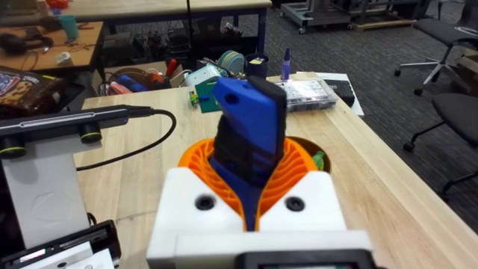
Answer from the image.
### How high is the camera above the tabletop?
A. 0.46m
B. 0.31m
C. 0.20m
A

